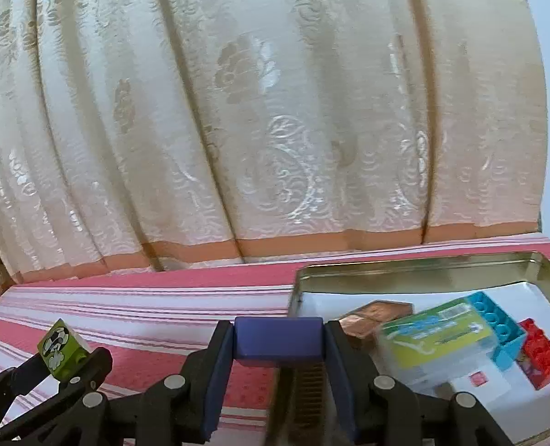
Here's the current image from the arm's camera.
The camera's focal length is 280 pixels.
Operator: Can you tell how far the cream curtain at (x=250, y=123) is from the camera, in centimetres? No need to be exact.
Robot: I'd estimate 33cm.
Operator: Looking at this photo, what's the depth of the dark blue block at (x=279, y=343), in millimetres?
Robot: That's 105mm.
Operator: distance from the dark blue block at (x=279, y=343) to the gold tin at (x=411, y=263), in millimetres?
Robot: Approximately 207mm.
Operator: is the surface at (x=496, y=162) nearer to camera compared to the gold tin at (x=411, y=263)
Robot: nope
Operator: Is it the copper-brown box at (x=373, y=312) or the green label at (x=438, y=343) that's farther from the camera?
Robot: The copper-brown box, I'd say.
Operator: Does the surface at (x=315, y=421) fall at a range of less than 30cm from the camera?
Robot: yep
